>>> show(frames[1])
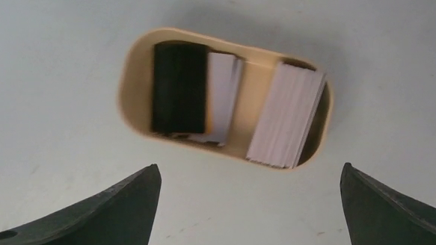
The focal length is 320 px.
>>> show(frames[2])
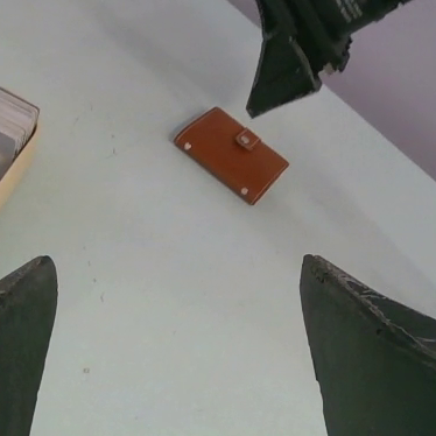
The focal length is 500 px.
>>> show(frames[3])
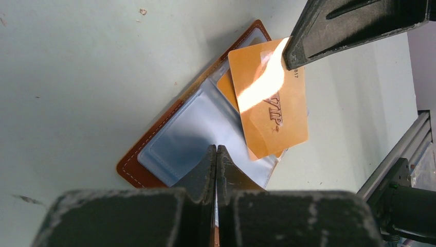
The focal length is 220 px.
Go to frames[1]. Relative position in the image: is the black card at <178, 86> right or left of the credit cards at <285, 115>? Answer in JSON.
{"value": "left"}

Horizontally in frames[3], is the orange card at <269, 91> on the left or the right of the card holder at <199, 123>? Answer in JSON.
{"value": "right"}

